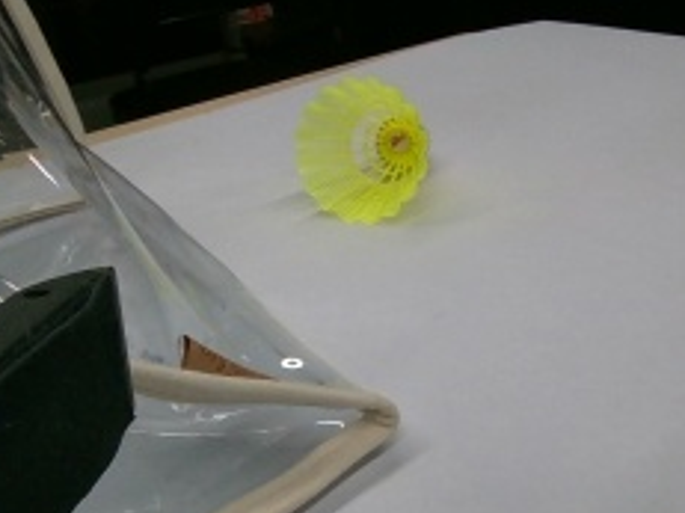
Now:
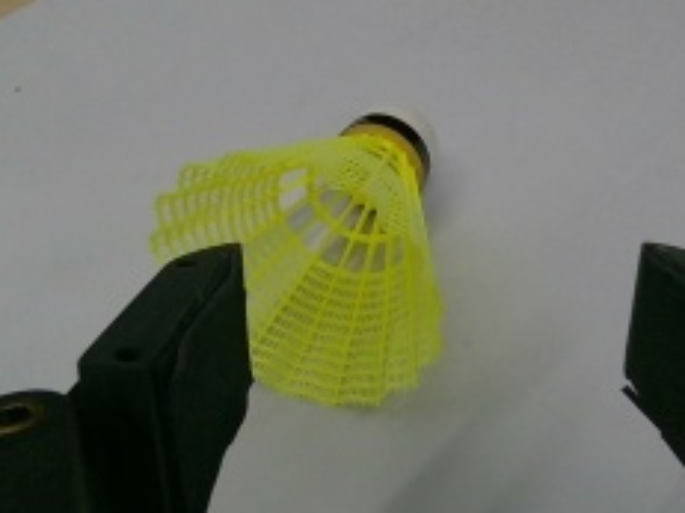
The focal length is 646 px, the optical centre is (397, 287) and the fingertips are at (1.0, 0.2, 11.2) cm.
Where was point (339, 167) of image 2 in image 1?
[375, 100]
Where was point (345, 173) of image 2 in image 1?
[376, 102]
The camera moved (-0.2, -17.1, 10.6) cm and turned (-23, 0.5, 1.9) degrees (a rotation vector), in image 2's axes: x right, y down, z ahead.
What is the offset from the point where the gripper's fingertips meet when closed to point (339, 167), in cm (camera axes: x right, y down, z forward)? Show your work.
Same point in image 1: (375, 100)
Lens distortion: small
With the camera's turn undone = (375, 100) rotated by (23, -0.5, -1.9) degrees = (351, -238)
Shift in y = -238 - 167 = -405 px
Pixels from centre = -238 - 287 = -525 px
Depth = (focal length * move down - pixels from centre * move ahead) / shift = (646 * (-17.1) - (-525) * 10.6) / (-405) = (-11046.6 - (-5565)) / (-405) = -5481.6 / (-405) = 13.5 cm
Right of the camera = (x - centre x) * depth / focal length = (339 - 397) * 13.5 / 646 = -1.2 cm
Down from the camera = (y - centre y) * depth / focal length = (167 - 287) * 13.5 / 646 = -2.5 cm
Offset = (right, down, depth) - fingertips = (-1.2, -2.5, 13.5) - (1.0, 0.2, 11.2) = (-2.2, -2.7, 2.3) cm
Between the fingers? no
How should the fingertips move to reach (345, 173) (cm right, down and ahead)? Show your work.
Same point in image 1: (376, 102)
Lens distortion: small
With the camera's turn undone = (376, 102) rotated by (23, -0.5, -1.9) degrees = (352, -235)
Shift in y = -235 - 173 = -408 px
Pixels from centre = -235 - 287 = -522 px
Depth = (focal length * move down - pixels from centre * move ahead) / shift = (646 * (-17.1) - (-522) * 10.6) / (-408) = (-11046.6 - (-5533.2)) / (-408) = -5513.4 / (-408) = 13.5 cm
Right of the camera = (x - centre x) * depth / focal length = (345 - 397) * 13.5 / 646 = -1.1 cm
Down from the camera = (y - centre y) * depth / focal length = (173 - 287) * 13.5 / 646 = -2.4 cm
Offset = (right, down, depth) - fingertips = (-1.1, -2.4, 13.5) - (1.0, 0.2, 11.2) = (-2.1, -2.6, 2.3) cm
Between the fingers? no
